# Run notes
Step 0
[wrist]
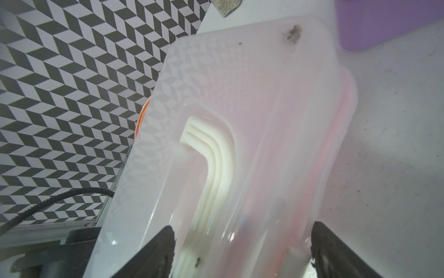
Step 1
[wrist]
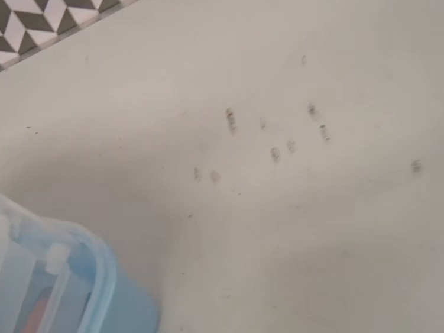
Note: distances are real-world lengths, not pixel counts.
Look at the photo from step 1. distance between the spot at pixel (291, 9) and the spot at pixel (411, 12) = 7.9 cm
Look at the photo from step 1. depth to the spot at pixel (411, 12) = 31.5 cm
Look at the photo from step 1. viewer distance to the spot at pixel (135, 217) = 26.8 cm
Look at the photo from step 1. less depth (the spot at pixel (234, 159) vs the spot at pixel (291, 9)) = the spot at pixel (234, 159)
